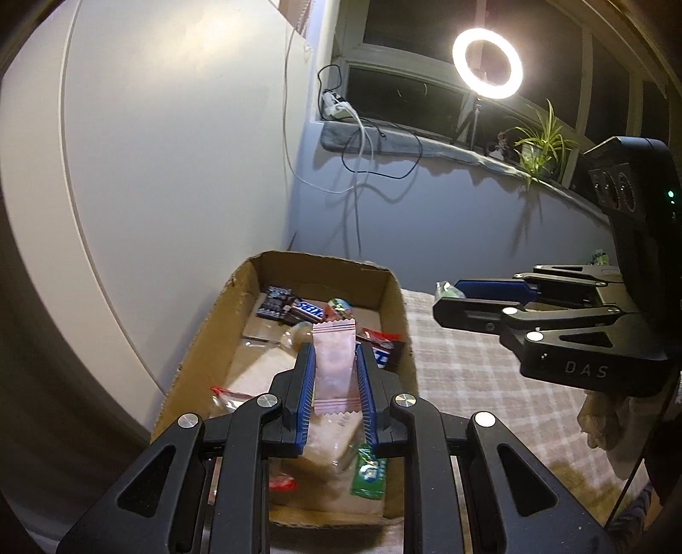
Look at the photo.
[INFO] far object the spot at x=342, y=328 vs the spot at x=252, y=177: spot at x=252, y=177
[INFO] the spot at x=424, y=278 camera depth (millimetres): 821
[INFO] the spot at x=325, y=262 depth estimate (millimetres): 305
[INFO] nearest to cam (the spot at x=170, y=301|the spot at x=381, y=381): spot at x=381, y=381
